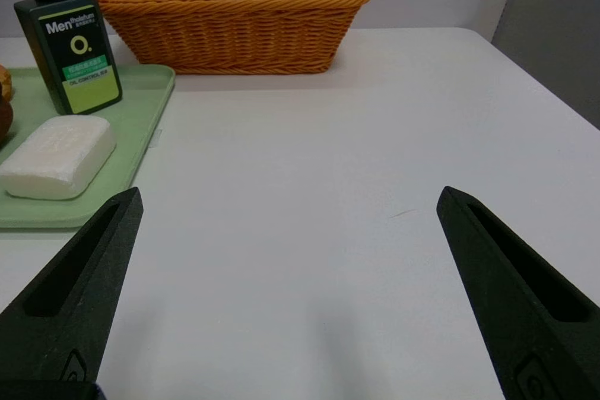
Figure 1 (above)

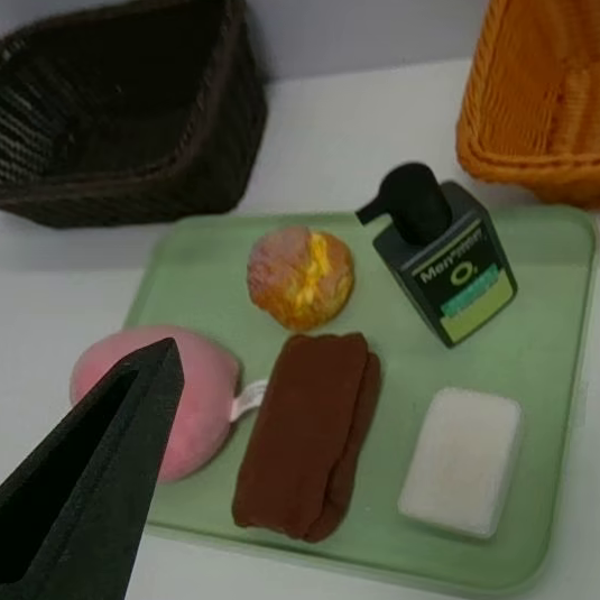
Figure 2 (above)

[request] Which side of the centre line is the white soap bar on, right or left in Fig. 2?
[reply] right
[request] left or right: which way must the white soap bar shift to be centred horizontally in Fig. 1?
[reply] right
